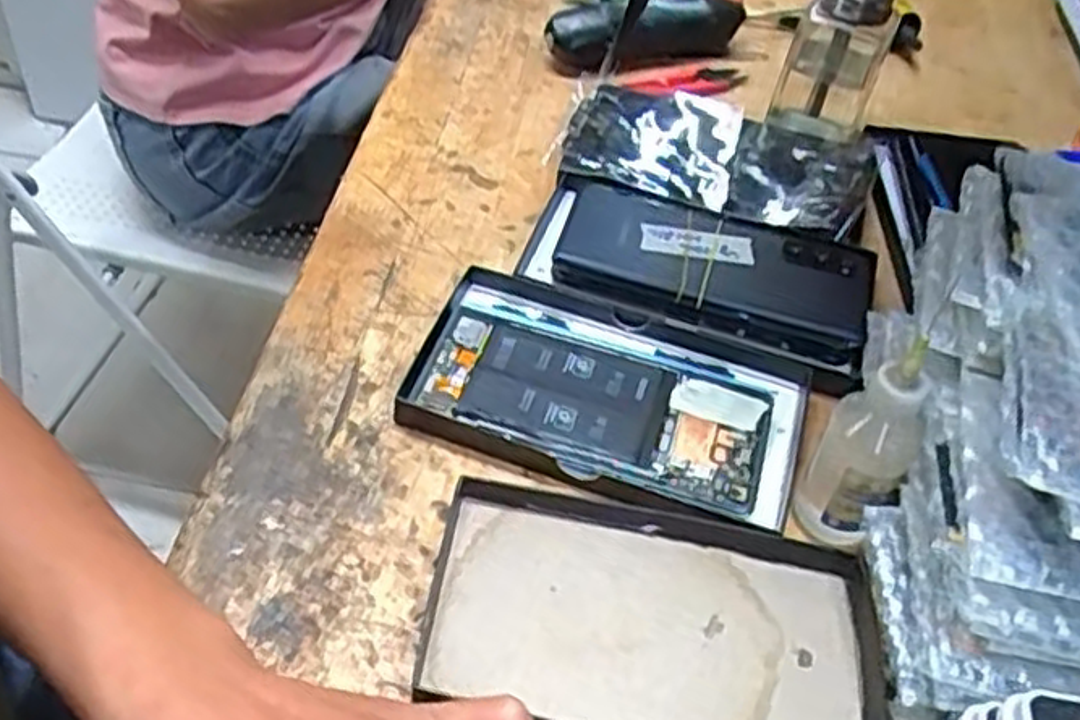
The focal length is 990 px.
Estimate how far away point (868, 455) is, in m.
0.386
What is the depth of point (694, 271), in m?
0.523
